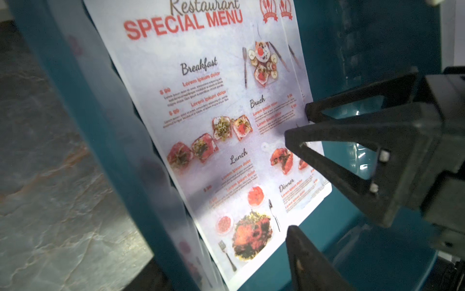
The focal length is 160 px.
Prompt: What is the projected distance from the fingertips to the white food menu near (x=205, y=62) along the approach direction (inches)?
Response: 2.6 in.

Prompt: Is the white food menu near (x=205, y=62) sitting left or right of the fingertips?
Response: Left.

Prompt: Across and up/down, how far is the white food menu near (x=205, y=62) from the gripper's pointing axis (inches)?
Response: Left 0.8 in, up 3.3 in.

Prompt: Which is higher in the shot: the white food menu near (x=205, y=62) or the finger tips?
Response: The white food menu near (x=205, y=62).

